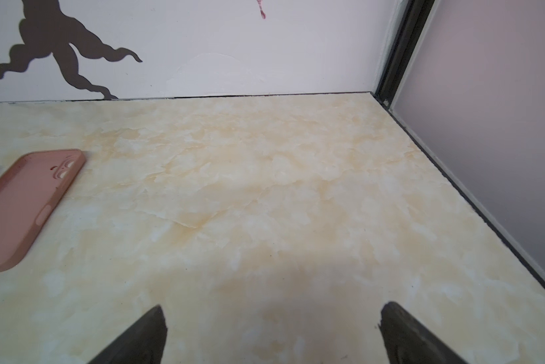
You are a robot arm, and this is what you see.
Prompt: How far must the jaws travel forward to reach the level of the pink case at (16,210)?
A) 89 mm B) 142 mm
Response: B

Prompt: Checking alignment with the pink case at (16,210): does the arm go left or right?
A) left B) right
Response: A

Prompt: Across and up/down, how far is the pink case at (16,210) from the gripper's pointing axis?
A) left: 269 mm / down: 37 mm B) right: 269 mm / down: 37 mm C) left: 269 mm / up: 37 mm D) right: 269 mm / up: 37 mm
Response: A

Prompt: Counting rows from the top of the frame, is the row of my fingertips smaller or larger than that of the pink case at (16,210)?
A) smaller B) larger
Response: B

